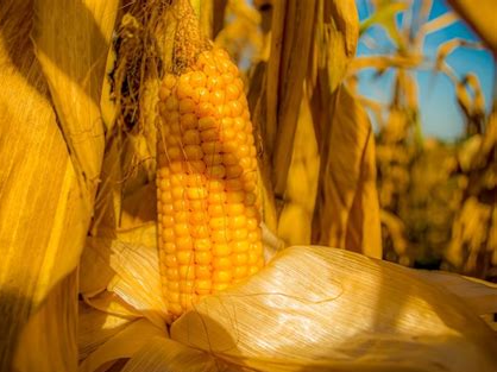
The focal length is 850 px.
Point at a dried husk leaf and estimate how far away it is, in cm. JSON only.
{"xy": [348, 183], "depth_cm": 59.8}
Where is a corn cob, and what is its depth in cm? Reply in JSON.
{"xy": [205, 183], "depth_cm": 42.5}
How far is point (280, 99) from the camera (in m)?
0.53
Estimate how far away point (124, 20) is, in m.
0.45
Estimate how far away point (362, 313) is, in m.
0.40
